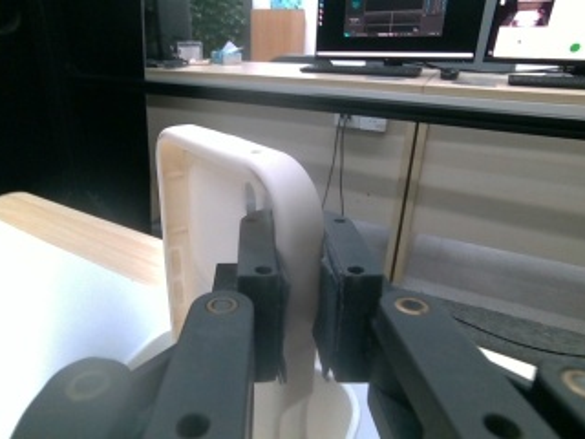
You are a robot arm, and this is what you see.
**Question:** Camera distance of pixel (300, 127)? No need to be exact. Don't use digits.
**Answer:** one hundred forty-two centimetres

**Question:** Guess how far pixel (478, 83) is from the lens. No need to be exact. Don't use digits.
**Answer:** one hundred twenty-three centimetres

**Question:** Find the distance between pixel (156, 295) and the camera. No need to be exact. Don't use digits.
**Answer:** thirty-six centimetres

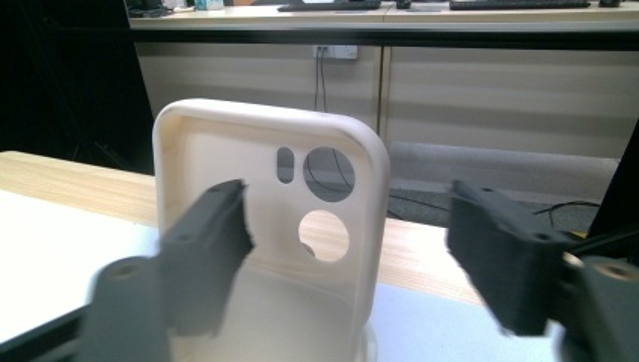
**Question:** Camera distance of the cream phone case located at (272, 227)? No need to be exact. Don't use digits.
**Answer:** twelve centimetres

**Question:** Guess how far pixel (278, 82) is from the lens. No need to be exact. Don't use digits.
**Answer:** one hundred thirty-eight centimetres

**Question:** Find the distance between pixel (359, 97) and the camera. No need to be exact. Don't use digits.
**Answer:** one hundred thirty-two centimetres

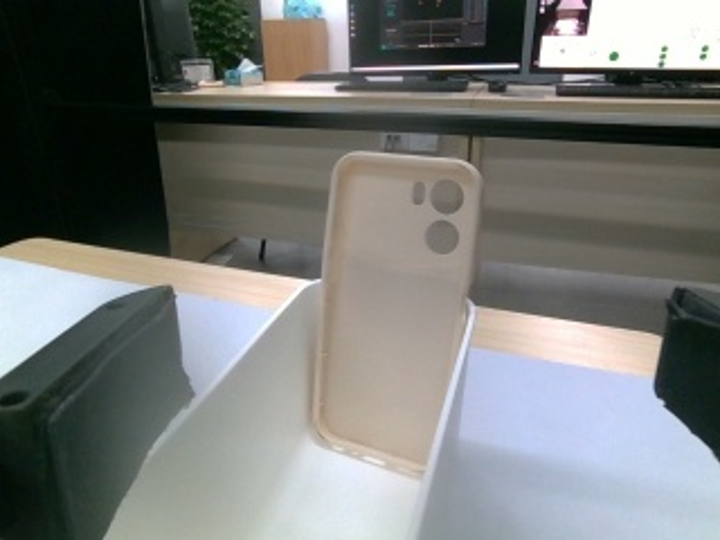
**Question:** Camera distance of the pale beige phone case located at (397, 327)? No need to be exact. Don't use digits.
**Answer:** twenty-seven centimetres

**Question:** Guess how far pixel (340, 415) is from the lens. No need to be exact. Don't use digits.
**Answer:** twenty-nine centimetres

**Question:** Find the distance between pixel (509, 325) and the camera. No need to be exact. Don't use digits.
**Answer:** forty-four centimetres

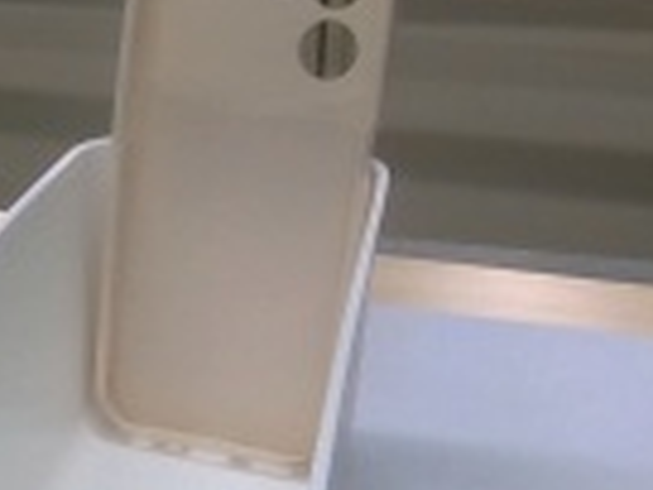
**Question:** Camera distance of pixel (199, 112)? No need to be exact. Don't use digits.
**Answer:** thirty-three centimetres

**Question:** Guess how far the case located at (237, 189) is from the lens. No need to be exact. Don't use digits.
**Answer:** thirty-three centimetres

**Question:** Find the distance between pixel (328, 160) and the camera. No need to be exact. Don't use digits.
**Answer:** thirty-two centimetres

